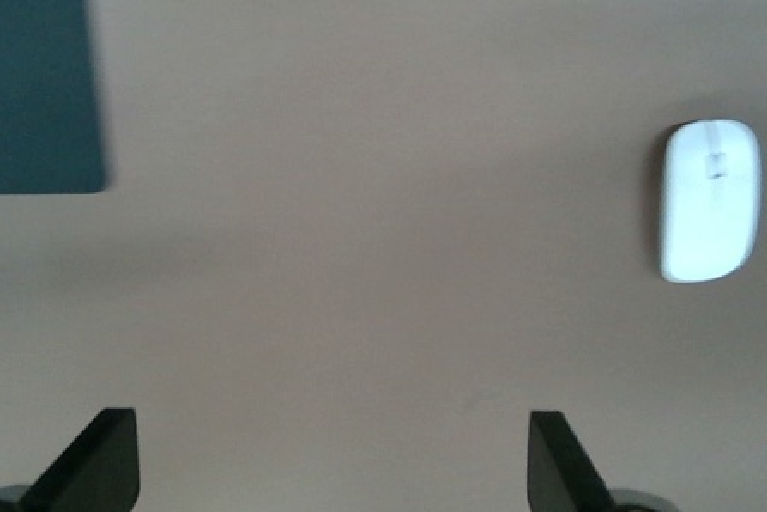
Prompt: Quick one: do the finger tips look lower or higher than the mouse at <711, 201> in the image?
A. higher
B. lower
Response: B.

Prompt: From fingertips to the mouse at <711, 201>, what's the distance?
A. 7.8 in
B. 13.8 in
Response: B.

